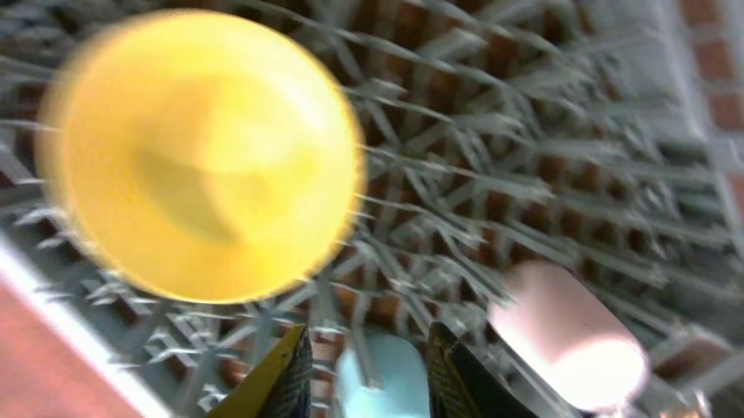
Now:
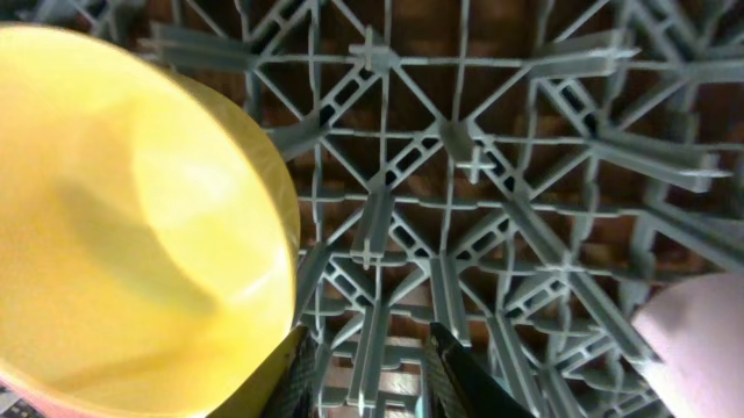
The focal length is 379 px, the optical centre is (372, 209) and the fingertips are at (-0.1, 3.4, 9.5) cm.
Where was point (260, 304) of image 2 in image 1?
[276, 242]
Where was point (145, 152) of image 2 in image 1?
[224, 117]
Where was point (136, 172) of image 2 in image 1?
[207, 125]
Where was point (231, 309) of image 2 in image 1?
[250, 242]
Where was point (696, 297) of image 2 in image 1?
[535, 275]
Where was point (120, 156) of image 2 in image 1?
[201, 113]
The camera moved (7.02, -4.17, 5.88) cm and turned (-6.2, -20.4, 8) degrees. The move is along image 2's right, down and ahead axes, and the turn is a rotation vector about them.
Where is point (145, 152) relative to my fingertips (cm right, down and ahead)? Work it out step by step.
Match in image 1: (224, 117)
Lens distortion: small
Without the rotation = (224, 117) rotated by (6.2, 20.4, -8) degrees = (350, 92)
Shift in x = 350 − 145 = 205 px
Pixels from centre = 350 − 372 = -22 px
Depth = (focal length × move right − pixels from centre × move ahead) / shift = (379 × 7.02 − (-22) × 5.88) / 205 = (2660.58 − (-129.36)) / 205 = 2789.94 / 205 = 13.6 cm
Right of the camera = (x − centre x) × depth / focal length = (145 − 372) × 13.6 / 379 = -8.1 cm
Down from the camera = (y − centre y) × depth / focal length = (152 − 209) × 13.6 / 379 = -2.0 cm
From the fingertips = (right, down, depth) − fingertips = (-8.1, -2.0, 13.6) − (-0.1, 3.4, 9.5) = (-8.0, -5.4, 4.1) cm
Between the fingers? no
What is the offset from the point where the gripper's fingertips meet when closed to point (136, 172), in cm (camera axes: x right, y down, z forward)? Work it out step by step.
Match in image 1: (207, 125)
Lens distortion: small
Without the rotation = (207, 125) rotated by (6.2, 20.4, -8) degrees = (337, 104)
Shift in x = 337 − 136 = 201 px
Pixels from centre = 337 − 372 = -35 px
Depth = (focal length × move right − pixels from centre × move ahead) / shift = (379 × 7.02 − (-35) × 5.88) / 201 = (2660.58 − (-205.8)) / 201 = 2866.38 / 201 = 14.3 cm
Right of the camera = (x − centre x) × depth / focal length = (136 − 372) × 14.3 / 379 = -8.9 cm
Down from the camera = (y − centre y) × depth / focal length = (172 − 209) × 14.3 / 379 = -1.4 cm
From the fingertips = (right, down, depth) − fingertips = (-8.9, -1.4, 14.3) − (-0.1, 3.4, 9.5) = (-8.8, -4.8, 4.8) cm
Between the fingers? no
